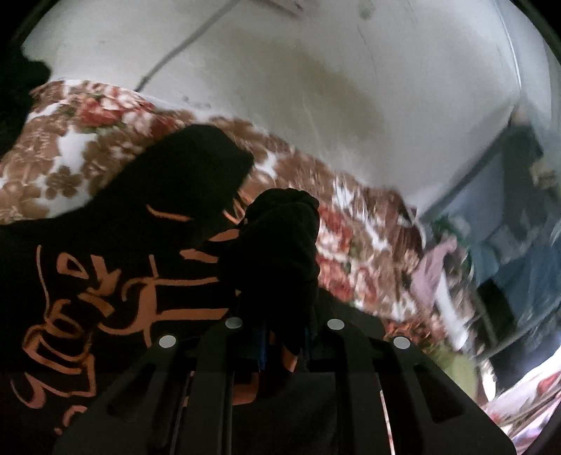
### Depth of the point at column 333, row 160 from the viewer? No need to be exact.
697 mm

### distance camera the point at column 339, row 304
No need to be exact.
397 mm

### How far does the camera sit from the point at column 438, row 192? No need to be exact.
955 mm

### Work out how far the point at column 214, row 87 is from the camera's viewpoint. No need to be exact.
438 mm

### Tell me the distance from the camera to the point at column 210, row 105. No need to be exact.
473 mm

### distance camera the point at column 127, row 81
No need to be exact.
337 mm

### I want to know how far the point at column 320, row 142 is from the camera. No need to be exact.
634 mm

